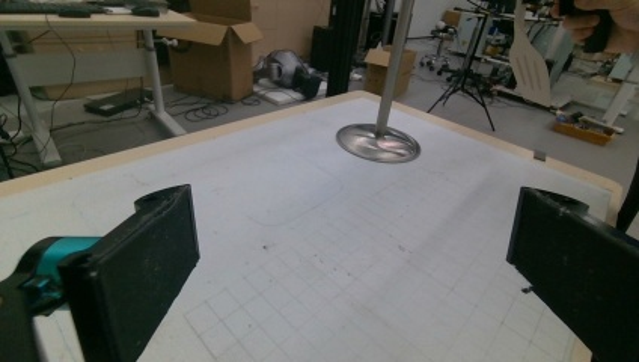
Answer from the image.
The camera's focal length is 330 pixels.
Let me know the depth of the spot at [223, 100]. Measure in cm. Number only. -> 235.8
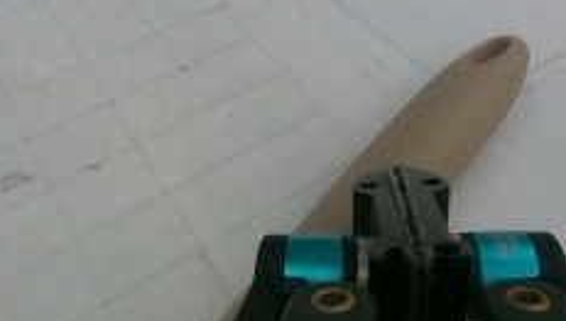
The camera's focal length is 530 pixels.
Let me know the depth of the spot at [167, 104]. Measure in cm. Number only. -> 15.9
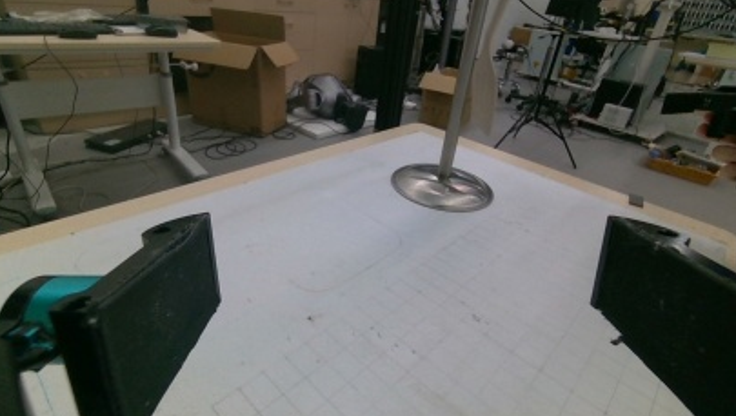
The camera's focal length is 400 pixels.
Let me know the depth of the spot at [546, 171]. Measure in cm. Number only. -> 69.5
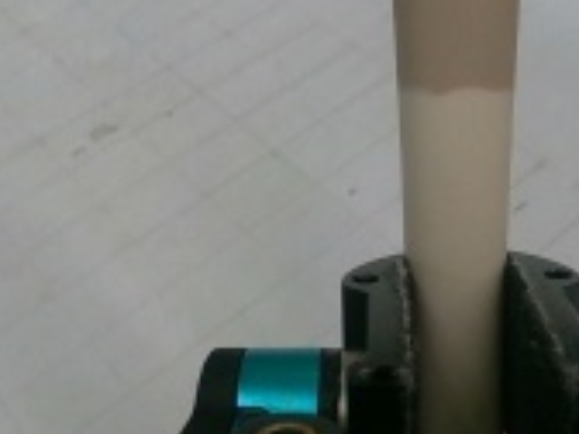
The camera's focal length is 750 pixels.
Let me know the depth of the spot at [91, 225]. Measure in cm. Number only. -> 21.3
